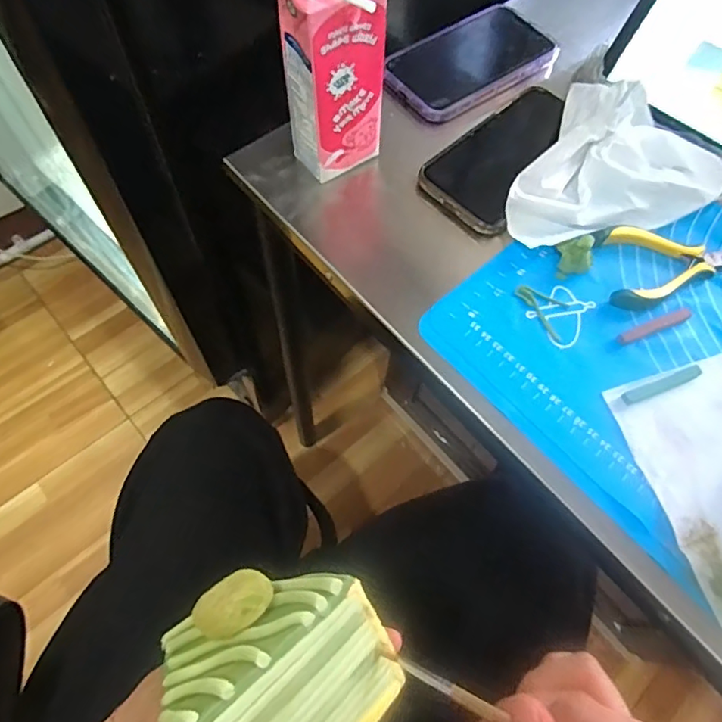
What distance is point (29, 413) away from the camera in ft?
3.605

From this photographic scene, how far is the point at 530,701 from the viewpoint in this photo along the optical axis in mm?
176

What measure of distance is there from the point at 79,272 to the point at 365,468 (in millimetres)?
775

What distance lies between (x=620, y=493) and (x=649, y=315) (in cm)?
13.1

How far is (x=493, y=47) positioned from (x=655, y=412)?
372mm

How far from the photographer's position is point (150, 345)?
3.836 feet

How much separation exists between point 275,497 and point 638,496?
365mm

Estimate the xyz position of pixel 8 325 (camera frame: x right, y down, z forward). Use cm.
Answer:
(-74.1, -7.5, 117.5)

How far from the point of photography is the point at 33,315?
118.2 centimetres

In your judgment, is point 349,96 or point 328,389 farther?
point 328,389

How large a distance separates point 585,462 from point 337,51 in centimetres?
29.3

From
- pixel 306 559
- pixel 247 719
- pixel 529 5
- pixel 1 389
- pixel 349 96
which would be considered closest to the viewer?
pixel 247 719

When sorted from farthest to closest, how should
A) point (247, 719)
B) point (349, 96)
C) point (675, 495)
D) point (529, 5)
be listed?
point (529, 5) → point (349, 96) → point (675, 495) → point (247, 719)

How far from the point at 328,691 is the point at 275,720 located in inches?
0.91

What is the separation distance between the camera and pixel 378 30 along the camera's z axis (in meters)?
0.330

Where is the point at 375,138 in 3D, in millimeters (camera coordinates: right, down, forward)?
(11, -167, 406)

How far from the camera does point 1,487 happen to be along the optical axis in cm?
103.5

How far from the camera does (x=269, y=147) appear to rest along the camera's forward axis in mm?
431

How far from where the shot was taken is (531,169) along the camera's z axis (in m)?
0.387

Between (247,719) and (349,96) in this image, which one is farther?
(349,96)

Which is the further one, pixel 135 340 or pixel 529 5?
pixel 135 340

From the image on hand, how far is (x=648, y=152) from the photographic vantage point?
1.296 ft

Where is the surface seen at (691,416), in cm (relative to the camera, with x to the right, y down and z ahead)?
(21.2, 3.5, 34.3)
